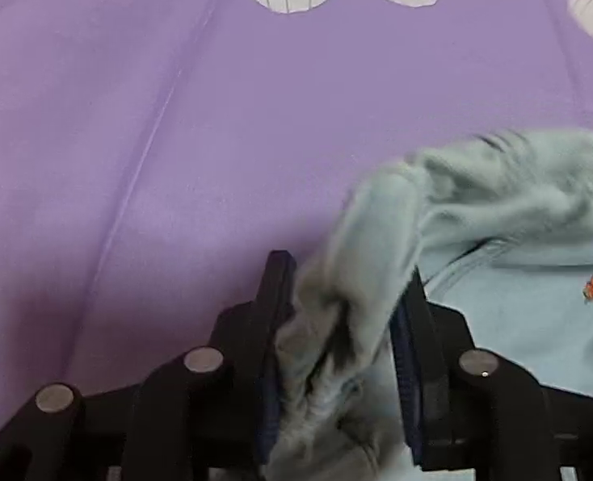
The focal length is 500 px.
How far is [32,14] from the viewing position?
0.211 m

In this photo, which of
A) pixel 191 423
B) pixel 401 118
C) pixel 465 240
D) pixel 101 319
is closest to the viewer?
pixel 191 423

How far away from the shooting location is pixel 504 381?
0.229 feet

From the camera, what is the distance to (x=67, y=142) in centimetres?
18.9

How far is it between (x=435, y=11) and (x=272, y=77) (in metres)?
0.139

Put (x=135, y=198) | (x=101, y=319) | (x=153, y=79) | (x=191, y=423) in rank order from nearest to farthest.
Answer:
1. (x=191, y=423)
2. (x=101, y=319)
3. (x=135, y=198)
4. (x=153, y=79)

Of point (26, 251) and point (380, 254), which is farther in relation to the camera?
point (26, 251)

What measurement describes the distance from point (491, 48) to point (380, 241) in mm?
261

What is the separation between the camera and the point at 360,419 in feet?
0.446

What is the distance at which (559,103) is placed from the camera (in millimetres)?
281

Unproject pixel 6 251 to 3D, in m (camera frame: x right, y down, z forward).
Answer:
(-0.108, 0.009, 0.164)

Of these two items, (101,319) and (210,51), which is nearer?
(101,319)

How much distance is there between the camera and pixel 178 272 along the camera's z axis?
0.180 meters

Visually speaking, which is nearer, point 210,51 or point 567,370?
point 567,370

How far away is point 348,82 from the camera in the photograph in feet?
0.796

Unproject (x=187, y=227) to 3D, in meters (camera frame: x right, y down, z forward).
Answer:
(-0.042, -0.004, 0.189)

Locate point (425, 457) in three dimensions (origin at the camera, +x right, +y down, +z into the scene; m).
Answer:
(0.018, 0.033, 0.067)

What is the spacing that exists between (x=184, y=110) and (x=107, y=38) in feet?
0.196

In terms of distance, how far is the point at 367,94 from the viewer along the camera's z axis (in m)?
0.243

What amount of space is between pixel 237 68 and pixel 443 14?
0.155m

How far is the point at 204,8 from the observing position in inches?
9.46

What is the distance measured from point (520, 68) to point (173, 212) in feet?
0.790

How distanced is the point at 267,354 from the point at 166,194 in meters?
0.123
